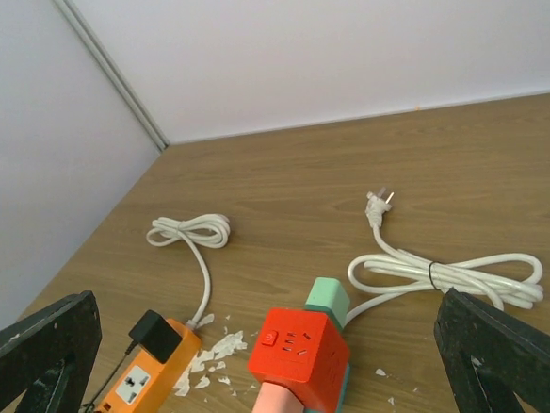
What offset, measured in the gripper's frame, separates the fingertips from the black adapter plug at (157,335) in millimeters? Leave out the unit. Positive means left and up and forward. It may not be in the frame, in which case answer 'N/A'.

121, -252, 219

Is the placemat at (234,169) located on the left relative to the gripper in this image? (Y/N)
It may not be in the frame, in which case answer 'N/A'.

N/A

